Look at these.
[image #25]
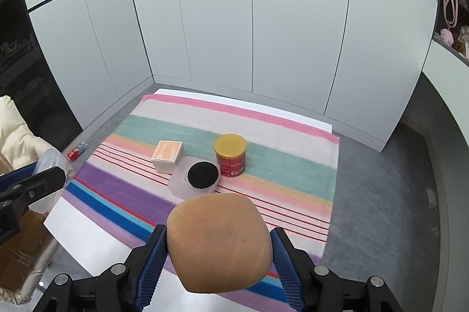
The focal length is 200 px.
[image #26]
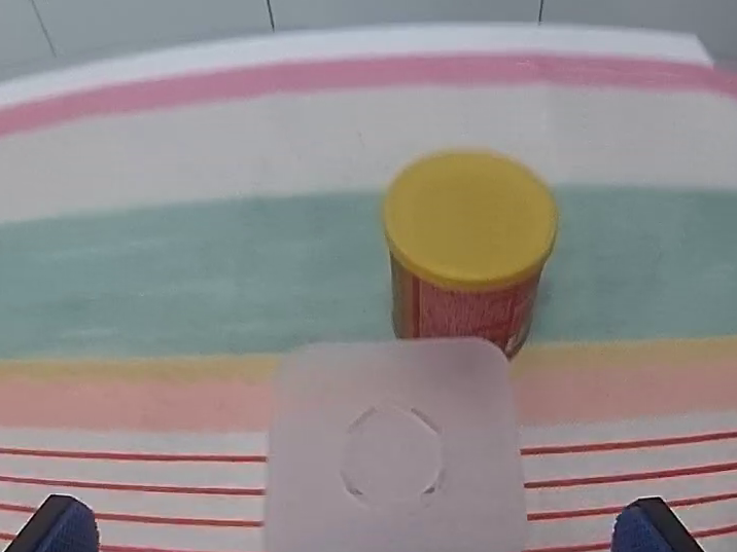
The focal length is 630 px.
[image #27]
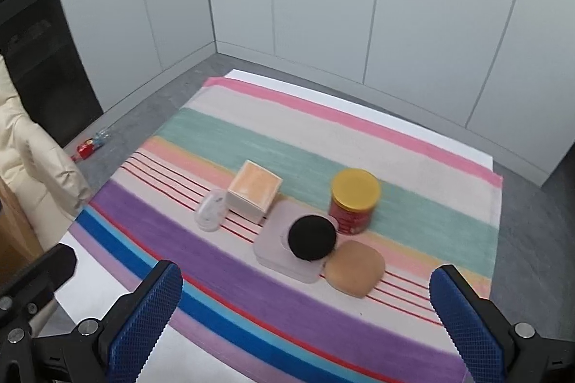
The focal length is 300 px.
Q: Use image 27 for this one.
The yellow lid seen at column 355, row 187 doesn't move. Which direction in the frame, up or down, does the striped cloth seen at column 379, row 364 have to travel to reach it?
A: Up.
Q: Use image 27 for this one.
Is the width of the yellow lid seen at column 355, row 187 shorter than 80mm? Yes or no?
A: Yes.
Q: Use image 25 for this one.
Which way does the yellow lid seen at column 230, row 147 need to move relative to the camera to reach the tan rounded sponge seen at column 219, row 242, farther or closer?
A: Closer.
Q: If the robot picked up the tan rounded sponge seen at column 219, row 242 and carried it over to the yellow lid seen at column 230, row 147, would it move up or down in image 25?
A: Up.
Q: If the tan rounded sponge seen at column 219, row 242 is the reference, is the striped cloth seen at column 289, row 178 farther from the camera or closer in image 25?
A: Farther.
